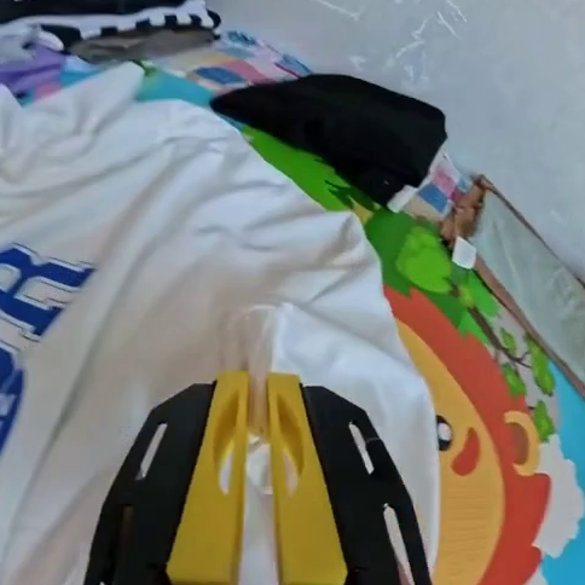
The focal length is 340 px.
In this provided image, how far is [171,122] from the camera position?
339 mm

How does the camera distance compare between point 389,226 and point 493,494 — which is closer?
point 493,494

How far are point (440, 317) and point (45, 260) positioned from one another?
0.380 m

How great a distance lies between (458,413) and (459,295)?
0.526 ft

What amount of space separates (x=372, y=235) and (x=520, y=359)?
0.811 ft

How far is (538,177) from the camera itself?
577 mm

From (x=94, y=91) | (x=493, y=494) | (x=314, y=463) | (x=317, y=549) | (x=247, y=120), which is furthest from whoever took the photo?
(x=247, y=120)

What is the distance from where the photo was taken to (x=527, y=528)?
247mm

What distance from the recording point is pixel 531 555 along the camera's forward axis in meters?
0.231

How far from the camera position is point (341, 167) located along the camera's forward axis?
0.428 m

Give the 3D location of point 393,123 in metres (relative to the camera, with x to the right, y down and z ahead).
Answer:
(0.132, -0.224, 0.424)

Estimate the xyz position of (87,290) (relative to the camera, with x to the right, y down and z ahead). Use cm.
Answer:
(-14.5, -0.7, 21.9)

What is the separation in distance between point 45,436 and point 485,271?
522mm

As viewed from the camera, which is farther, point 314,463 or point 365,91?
point 365,91

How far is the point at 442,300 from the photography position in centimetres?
38.1

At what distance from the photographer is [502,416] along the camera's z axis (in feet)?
1.041

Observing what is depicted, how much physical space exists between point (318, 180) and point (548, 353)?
1.320ft

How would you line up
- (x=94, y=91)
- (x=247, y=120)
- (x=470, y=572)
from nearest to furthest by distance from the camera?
1. (x=470, y=572)
2. (x=94, y=91)
3. (x=247, y=120)

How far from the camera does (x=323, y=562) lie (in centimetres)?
5.2

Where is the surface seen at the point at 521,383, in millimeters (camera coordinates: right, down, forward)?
(285, 95, 362)

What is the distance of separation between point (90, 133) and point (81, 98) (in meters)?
0.076

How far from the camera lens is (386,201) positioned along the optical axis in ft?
1.382
